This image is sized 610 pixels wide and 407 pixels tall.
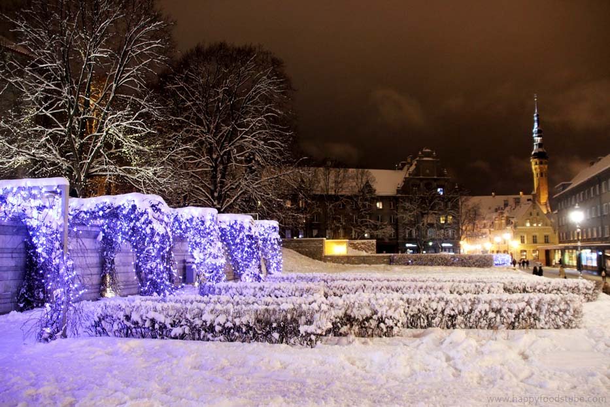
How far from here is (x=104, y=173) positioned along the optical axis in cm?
2181

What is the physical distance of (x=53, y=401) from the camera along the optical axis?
6.66 meters

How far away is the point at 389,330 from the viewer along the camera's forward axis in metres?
11.4

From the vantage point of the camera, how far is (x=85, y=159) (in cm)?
2230

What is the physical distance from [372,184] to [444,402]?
71.0 m

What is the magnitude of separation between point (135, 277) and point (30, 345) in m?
11.1

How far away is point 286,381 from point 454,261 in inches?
1507

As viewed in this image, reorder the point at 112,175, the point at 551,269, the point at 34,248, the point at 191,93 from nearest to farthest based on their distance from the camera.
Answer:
the point at 34,248
the point at 112,175
the point at 191,93
the point at 551,269

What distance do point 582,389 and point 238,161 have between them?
2653 cm

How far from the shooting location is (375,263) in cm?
4453

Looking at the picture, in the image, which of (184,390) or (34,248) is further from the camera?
(34,248)

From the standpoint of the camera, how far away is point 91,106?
74.9 ft

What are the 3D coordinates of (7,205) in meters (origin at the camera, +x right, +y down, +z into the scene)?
(-7.65, 0.04, 12.17)

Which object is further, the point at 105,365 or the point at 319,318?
the point at 319,318

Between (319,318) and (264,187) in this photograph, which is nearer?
(319,318)

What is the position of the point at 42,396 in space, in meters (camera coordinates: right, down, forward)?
(-3.79, 2.78, 6.84)

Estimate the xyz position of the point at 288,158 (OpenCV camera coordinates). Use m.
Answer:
(-1.11, -3.04, 32.19)

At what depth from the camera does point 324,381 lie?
309 inches

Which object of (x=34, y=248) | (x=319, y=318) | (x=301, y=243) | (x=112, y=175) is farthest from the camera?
(x=301, y=243)

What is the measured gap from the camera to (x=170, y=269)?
16141 mm

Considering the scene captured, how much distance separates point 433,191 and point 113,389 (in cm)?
6843

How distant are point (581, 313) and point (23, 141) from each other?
2207cm

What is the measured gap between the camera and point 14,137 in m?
20.3
